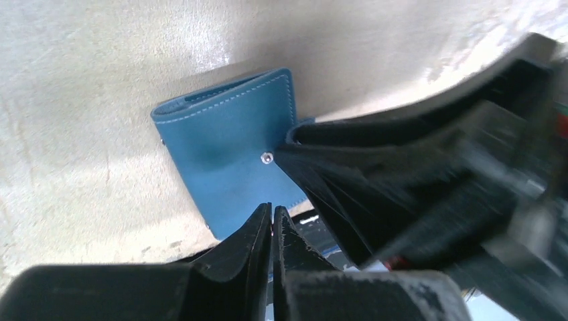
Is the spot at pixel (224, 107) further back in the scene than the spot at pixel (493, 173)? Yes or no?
Yes.
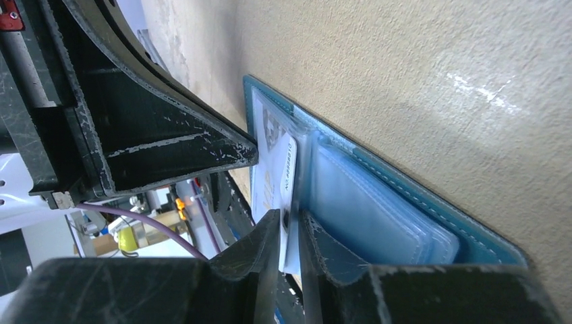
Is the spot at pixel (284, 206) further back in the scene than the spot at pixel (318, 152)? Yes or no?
Yes.
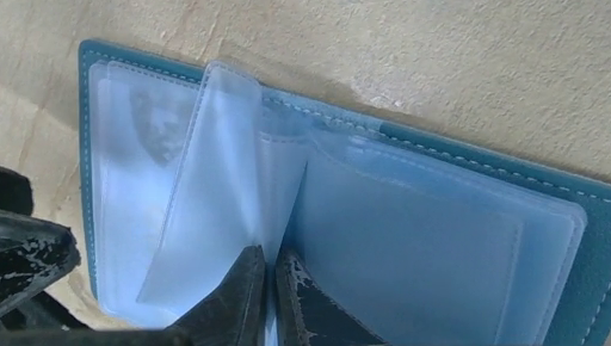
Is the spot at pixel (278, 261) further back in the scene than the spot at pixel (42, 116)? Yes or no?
No.
